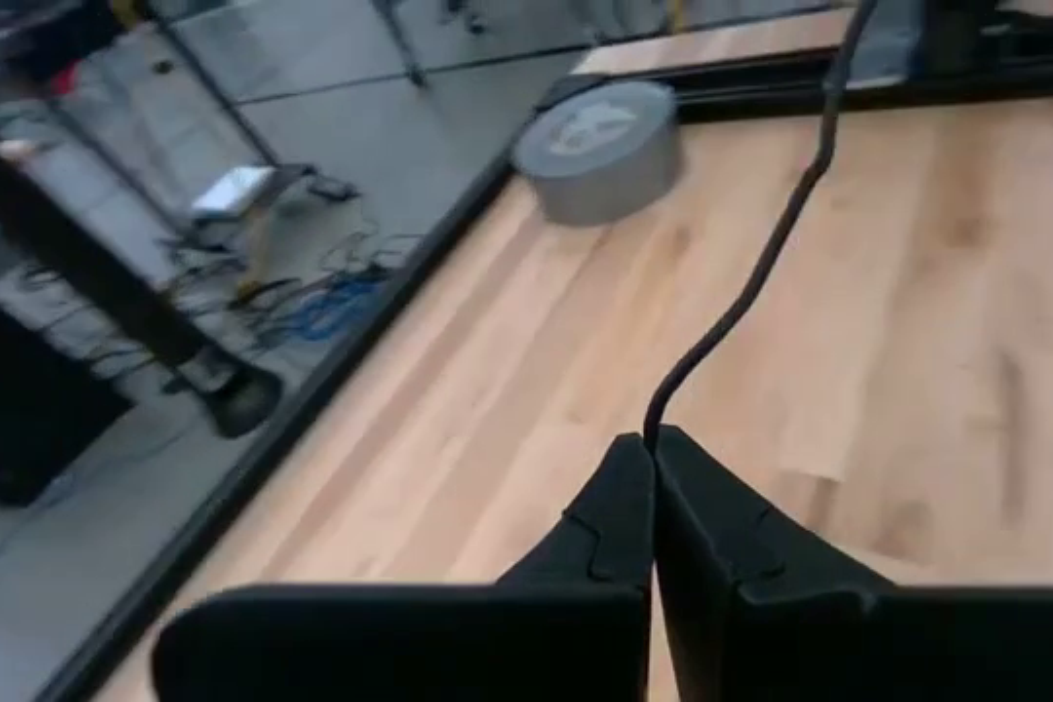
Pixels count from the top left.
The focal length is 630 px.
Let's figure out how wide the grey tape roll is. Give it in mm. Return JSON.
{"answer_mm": 123}
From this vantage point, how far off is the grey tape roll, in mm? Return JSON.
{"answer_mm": 487}
